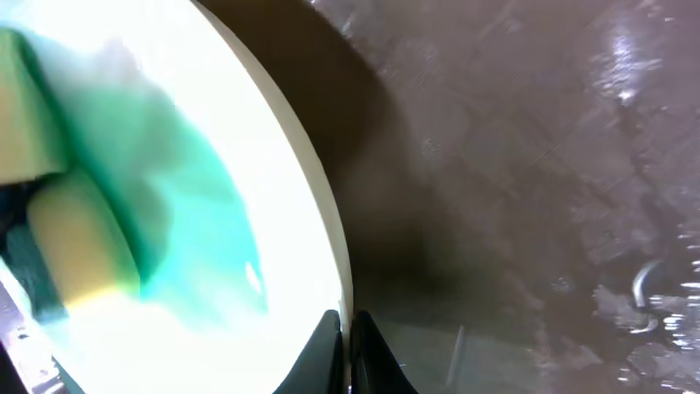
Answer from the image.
### So how long's the sponge at pixel x=79, y=235 in inches? Format: JSON
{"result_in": 2}

